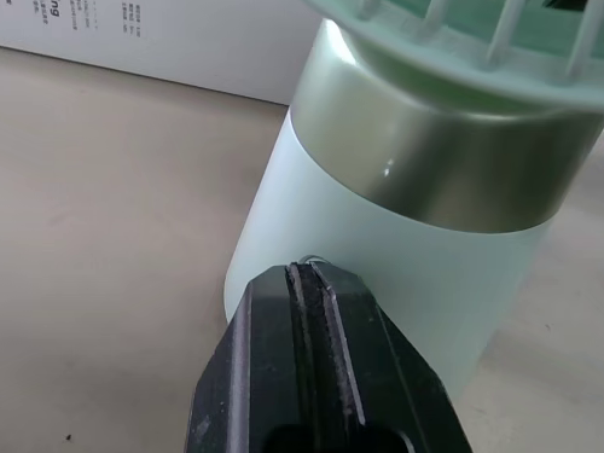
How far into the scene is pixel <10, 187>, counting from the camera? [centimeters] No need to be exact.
16 cm
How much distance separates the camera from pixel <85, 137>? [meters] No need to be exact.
0.20 m
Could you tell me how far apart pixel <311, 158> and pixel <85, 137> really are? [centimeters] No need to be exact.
13 cm
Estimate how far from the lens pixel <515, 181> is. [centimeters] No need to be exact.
9 cm
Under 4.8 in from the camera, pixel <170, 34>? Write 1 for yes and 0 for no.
0
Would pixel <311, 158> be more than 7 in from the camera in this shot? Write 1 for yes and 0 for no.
0
